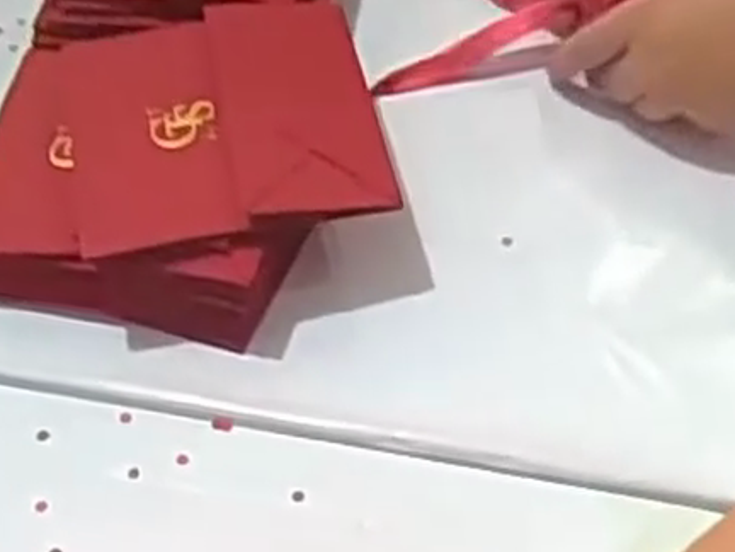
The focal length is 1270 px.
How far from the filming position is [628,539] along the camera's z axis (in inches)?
19.50

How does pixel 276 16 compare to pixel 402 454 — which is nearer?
pixel 402 454

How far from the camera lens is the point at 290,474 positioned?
0.525 metres

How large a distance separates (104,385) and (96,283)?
45 mm

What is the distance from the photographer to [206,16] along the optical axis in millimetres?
623

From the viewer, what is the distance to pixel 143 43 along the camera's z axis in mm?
620

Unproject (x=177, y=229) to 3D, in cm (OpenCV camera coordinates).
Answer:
(-8.1, -2.0, 53.5)

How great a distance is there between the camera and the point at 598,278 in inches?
22.68

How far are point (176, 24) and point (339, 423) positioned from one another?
0.724 ft

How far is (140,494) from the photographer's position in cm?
52.4

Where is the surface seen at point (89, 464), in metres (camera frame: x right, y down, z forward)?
(-0.117, 0.079, 0.530)

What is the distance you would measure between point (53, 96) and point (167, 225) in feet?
0.407

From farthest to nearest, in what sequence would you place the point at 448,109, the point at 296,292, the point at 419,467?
the point at 448,109
the point at 296,292
the point at 419,467

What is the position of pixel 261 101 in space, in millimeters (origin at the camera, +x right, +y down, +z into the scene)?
(-48, -79, 570)

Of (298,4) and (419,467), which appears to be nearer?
(419,467)

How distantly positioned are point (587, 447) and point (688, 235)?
124 mm

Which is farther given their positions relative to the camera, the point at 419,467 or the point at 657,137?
the point at 657,137

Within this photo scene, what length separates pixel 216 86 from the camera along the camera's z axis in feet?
1.918

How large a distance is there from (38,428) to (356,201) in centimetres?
16.9

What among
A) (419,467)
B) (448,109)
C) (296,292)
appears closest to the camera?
(419,467)

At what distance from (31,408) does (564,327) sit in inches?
9.30

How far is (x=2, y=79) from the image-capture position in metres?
0.695

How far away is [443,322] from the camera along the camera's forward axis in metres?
0.563
